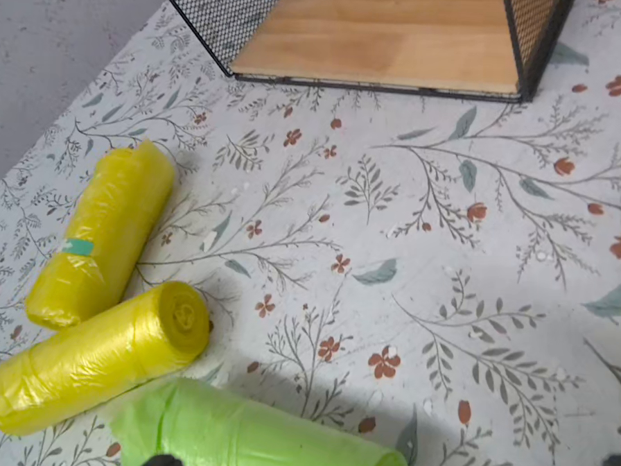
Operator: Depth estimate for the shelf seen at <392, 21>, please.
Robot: about 36.3 cm
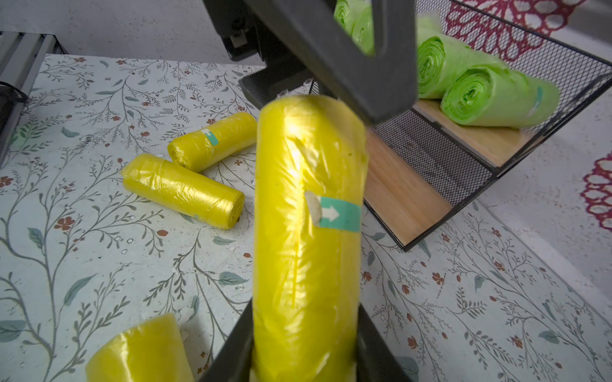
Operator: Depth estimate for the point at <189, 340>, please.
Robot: about 19.6 cm
